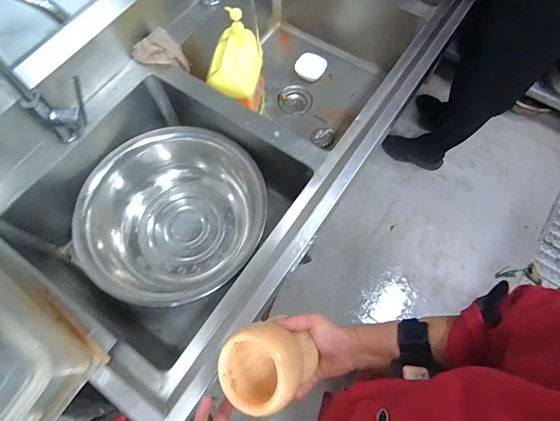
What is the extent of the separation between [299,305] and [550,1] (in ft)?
4.37

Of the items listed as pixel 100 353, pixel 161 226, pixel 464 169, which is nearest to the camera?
pixel 100 353

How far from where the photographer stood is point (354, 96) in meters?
1.17

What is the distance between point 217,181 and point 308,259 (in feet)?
2.18

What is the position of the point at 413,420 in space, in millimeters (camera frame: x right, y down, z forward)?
(99, 155, 257)

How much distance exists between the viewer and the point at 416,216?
1.58 m

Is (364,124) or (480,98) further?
(480,98)

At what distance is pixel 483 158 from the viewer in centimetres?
169.7

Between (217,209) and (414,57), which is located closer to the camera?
(414,57)

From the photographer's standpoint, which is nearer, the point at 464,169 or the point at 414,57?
the point at 414,57

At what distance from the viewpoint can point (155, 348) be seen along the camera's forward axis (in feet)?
2.83

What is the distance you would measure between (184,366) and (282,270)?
25.3cm

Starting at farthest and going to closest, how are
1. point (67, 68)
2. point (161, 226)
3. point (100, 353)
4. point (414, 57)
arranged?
point (161, 226) > point (414, 57) > point (67, 68) > point (100, 353)

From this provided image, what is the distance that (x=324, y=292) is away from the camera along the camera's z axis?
146.3cm

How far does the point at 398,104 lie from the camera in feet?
2.88

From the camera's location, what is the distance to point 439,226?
1.57m

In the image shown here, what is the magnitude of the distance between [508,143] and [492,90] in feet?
1.27

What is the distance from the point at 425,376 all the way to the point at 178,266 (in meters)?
0.72

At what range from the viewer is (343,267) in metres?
1.51

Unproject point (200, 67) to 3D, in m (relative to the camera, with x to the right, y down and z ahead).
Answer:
(-0.238, -0.428, 1.035)

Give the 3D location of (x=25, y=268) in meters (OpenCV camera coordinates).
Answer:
(-0.509, 0.116, 0.691)

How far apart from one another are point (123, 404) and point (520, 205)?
1.75m

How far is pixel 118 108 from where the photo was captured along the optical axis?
3.048 feet
